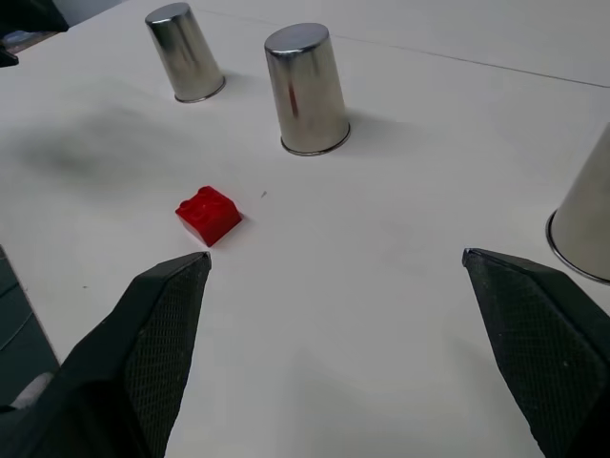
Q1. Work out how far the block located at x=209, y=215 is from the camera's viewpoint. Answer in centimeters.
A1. It's roughly 24.2 centimeters from the lens.

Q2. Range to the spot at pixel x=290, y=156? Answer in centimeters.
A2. Maybe 29.3 centimeters.

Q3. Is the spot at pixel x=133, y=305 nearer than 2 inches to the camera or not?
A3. No.

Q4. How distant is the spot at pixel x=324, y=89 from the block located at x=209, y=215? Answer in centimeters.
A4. 11.8 centimeters or so.

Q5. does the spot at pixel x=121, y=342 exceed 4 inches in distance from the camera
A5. No.

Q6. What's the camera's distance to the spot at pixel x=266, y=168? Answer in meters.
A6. Somewhere near 0.290 meters.

